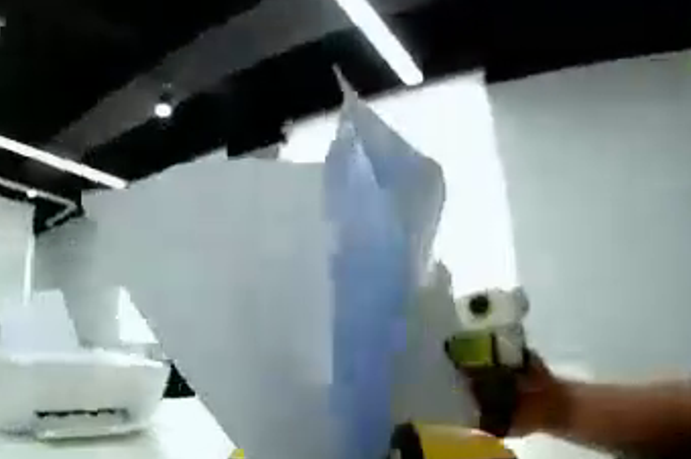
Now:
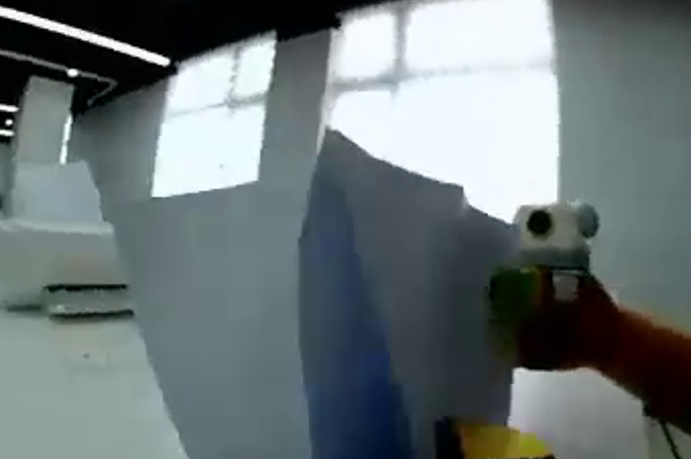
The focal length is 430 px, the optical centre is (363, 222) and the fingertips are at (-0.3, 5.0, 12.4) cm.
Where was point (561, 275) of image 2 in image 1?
[505, 340]
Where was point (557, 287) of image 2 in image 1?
[502, 351]
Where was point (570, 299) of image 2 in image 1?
[514, 364]
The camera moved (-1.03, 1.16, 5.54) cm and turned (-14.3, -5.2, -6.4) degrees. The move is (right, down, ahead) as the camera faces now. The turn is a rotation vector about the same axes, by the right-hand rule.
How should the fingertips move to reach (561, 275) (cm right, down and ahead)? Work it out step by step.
In image 1: (505, 340)
Lens distortion: too large to triangulate
Estimated depth ≈ 32.4 cm
Right of the camera ≈ 16.3 cm
Down from the camera ≈ 4.4 cm
Offset = (right, down, depth) - fingertips = (16.3, 4.4, 32.4) - (-0.3, 5.0, 12.4) = (16.6, -0.6, 20.0) cm
Is that point where the fingertips would close? no
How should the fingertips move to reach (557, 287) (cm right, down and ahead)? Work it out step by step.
In image 1: (502, 351)
Lens distortion: too large to triangulate
Estimated depth ≈ 31.0 cm
Right of the camera ≈ 15.3 cm
Down from the camera ≈ 5.1 cm
Offset = (right, down, depth) - fingertips = (15.3, 5.1, 31.0) - (-0.3, 5.0, 12.4) = (15.6, 0.1, 18.6) cm
Is that point where the fingertips would close? no
